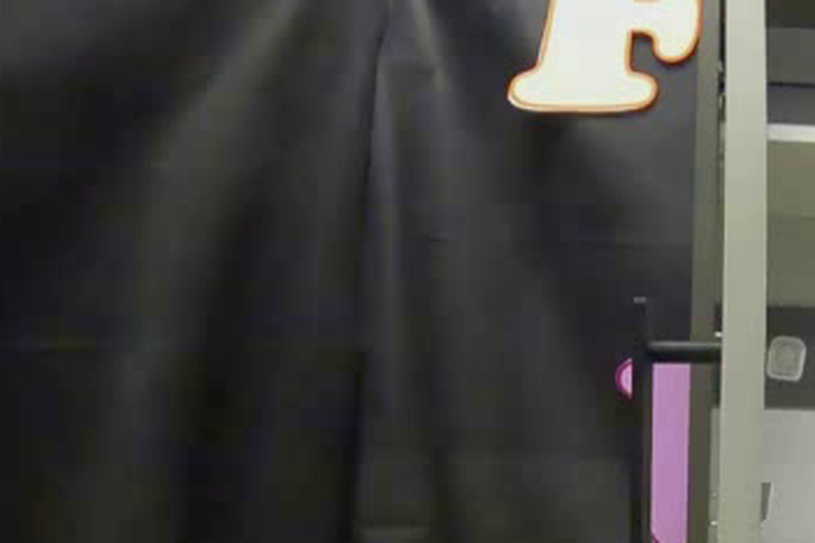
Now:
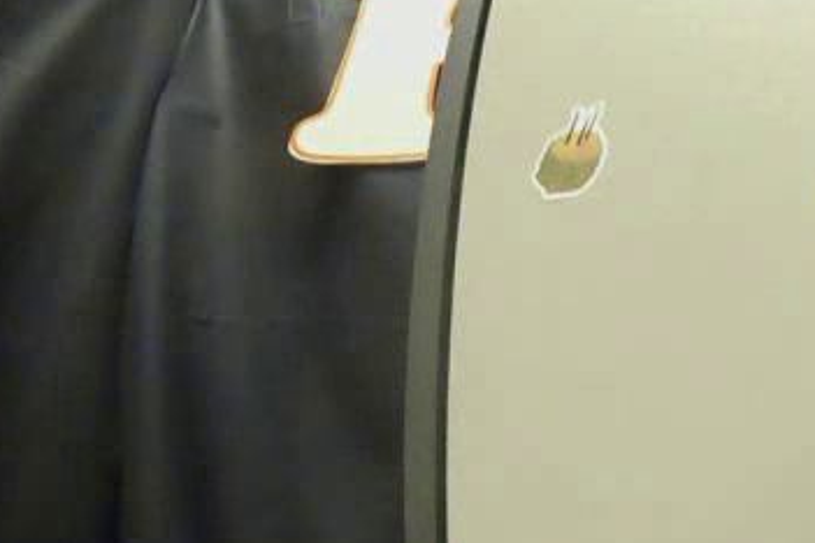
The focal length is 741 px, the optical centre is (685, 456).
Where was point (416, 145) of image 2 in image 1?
[626, 98]
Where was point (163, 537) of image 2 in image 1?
[397, 420]
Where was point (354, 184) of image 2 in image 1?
[564, 129]
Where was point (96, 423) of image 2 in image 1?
[341, 324]
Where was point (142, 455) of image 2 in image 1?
[381, 352]
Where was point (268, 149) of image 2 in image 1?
[484, 97]
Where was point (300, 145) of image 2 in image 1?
[519, 95]
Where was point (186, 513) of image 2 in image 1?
[419, 400]
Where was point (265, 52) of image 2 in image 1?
[468, 15]
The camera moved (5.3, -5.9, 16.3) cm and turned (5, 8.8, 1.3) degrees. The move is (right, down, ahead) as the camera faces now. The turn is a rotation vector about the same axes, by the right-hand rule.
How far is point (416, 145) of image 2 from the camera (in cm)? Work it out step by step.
Match in image 1: (626, 98)
Lens distortion: too large to triangulate
Depth by eye ≈ 62.1 cm
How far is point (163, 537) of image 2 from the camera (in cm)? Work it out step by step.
Match in image 1: (397, 420)
Lens distortion: too large to triangulate
Depth by eye ≈ 58.7 cm
